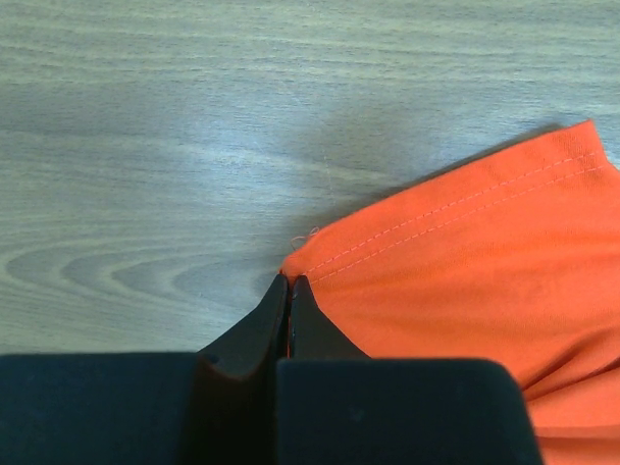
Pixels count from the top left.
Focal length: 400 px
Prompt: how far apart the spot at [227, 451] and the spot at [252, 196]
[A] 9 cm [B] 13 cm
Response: B

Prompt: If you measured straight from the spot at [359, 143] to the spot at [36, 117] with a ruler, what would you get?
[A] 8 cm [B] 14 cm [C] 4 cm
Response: B

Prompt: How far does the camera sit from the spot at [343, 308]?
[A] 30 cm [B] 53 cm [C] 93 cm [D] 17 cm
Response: D

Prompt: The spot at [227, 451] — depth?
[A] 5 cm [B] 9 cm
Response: A

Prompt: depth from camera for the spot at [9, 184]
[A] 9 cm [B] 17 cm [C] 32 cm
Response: B

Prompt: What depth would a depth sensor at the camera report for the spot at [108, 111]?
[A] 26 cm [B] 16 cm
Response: B

